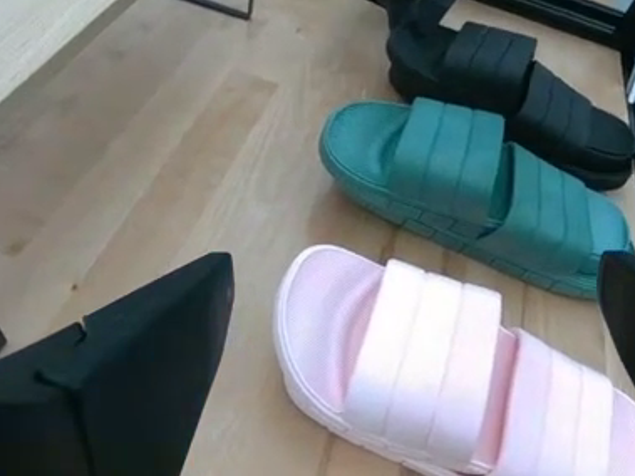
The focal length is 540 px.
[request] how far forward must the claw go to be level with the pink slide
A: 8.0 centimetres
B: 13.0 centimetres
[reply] B
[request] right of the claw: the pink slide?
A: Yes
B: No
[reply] A
